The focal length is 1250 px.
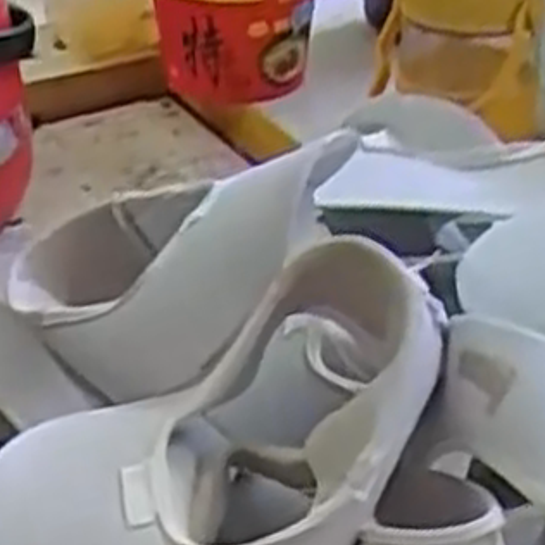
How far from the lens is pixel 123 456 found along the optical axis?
406mm

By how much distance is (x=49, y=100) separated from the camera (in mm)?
903

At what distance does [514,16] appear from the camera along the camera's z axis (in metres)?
0.68

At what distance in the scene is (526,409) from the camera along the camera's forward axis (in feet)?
1.22

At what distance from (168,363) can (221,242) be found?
6.0 cm

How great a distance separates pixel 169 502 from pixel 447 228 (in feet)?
0.62

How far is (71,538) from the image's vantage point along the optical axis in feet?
1.30

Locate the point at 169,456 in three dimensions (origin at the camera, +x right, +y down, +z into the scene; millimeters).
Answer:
(-35, 63, 426)

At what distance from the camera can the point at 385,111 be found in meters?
0.69

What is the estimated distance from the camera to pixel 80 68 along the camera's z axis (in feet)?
3.01

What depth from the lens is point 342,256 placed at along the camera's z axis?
41.8 cm

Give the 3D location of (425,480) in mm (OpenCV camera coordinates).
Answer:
(48, 66, 397)

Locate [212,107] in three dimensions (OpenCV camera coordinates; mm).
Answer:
(-42, -112, 881)

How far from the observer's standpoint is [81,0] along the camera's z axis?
0.93 m
